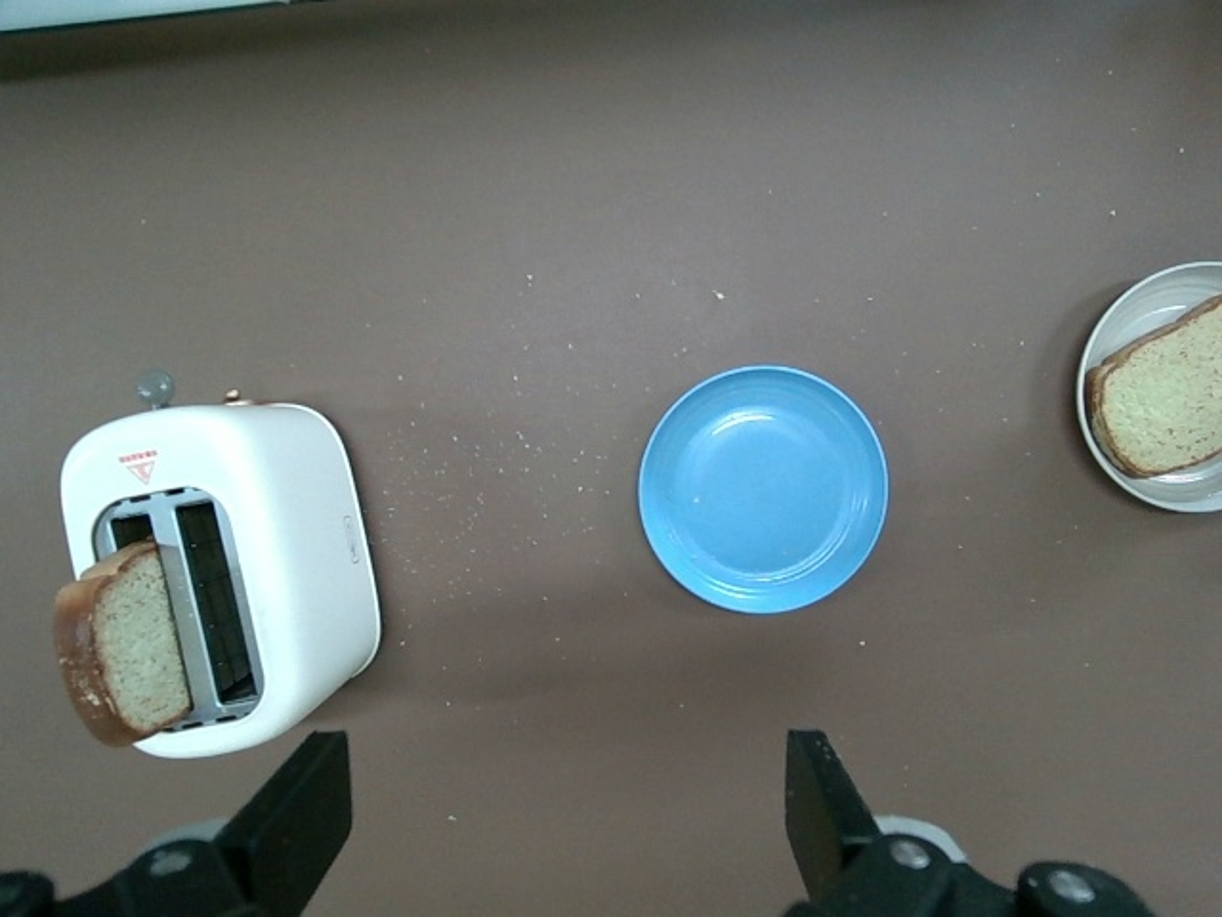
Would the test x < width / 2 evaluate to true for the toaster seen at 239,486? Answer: yes
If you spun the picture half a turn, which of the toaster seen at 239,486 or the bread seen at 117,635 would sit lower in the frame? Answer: the toaster
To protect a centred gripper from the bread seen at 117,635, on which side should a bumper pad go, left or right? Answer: left
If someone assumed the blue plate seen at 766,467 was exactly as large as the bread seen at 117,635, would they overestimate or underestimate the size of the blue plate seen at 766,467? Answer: underestimate
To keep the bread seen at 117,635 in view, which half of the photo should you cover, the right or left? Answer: right
